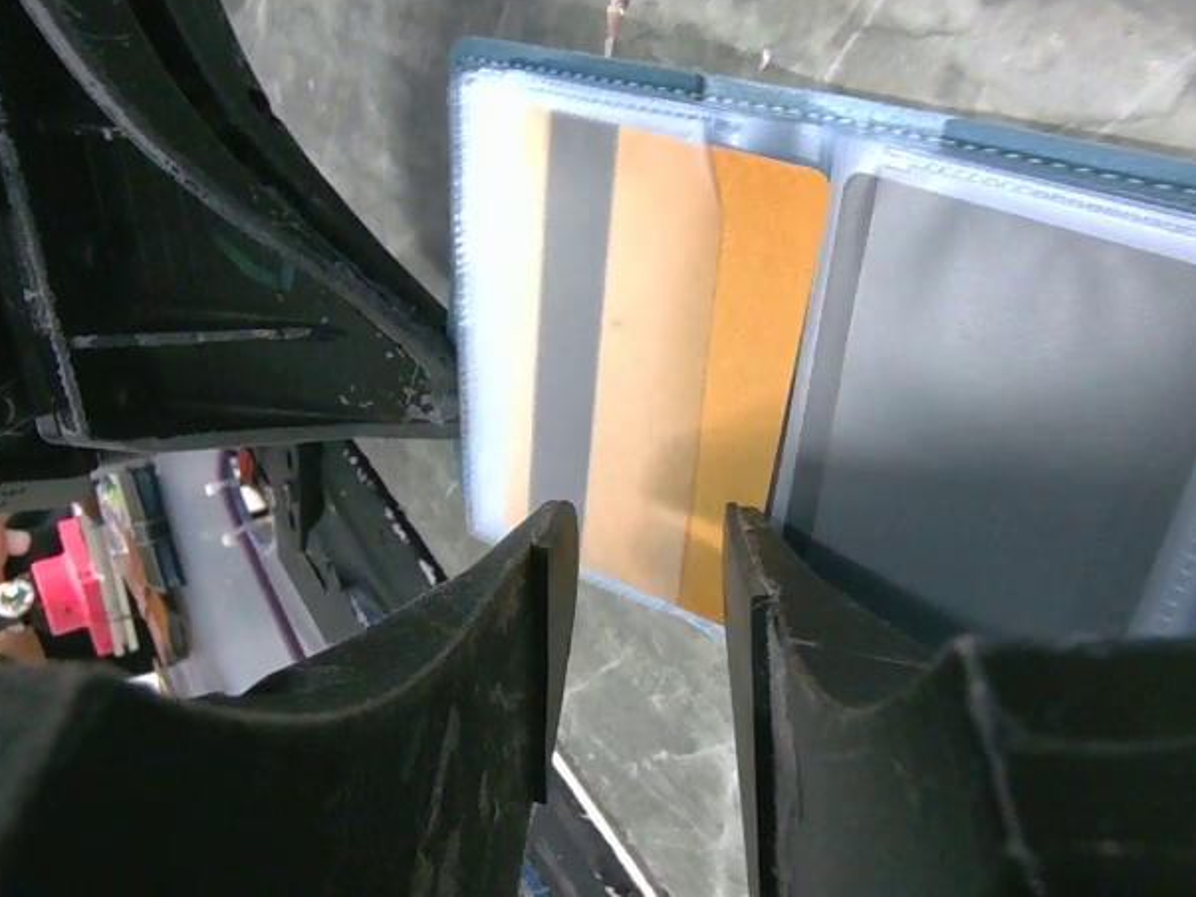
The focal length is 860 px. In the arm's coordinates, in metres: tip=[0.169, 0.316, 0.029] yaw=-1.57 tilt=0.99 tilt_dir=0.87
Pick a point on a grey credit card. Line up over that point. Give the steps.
Grey credit card: at (1038, 401)
Spot straight below the gripper: (692, 510)
Gap right in the image ≈ 0.059 m
Gap up in the image ≈ 0.032 m
Image right, in the arm's axes = (cos(yaw), sin(yaw)) = (cos(-1.57), sin(-1.57)) = (0.001, -1.000)
Image up, in the arm's axes = (-sin(yaw), cos(yaw)) = (1.000, 0.001)
Move = gap right * image right + gap up * image up = 0.059 * (0.001, -1.000) + 0.032 * (1.000, 0.001) = (0.032, -0.059) m
Goal = tip + move = (0.169, 0.316) + (0.032, -0.059) = (0.201, 0.257) m
Distance to move = sqrt(0.032^2 + (-0.059)^2) = 0.067 m
Already lined up (within 0.02 m)? 0.067 >= 0.02, so no
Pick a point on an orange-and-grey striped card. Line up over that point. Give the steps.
Orange-and-grey striped card: at (661, 362)
Spot straight below the gripper: (692, 510)
Gap right in the image ≈ -0.006 m
Gap up in the image ≈ 0.027 m
Image right, in the arm's axes = (cos(yaw), sin(yaw)) = (cos(-1.57), sin(-1.57)) = (0.001, -1.000)
Image up, in the arm's axes = (-sin(yaw), cos(yaw)) = (1.000, 0.001)
Move = gap right * image right + gap up * image up = -0.006 * (0.001, -1.000) + 0.027 * (1.000, 0.001) = (0.027, 0.006) m
Goal = tip + move = (0.169, 0.316) + (0.027, 0.006) = (0.196, 0.322) m
Distance to move = sqrt(0.027^2 + 0.006^2) = 0.028 m
Already lined up (within 0.02 m)? 0.028 >= 0.02, so no
